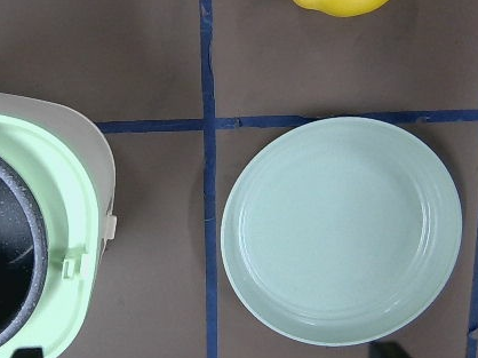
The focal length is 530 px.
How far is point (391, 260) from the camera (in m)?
0.463
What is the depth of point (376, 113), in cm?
44.8
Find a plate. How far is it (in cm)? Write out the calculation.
Pixel: (340, 244)
Endpoints: (222, 231), (461, 231)
Size in the image = 461 − 222 = 239 px
Real size ≈ 20.3 cm
Depth = focal length × real size ÷ size in the image = 530 × 20.3 ÷ 239 = 45.0 cm
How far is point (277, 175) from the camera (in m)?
0.447
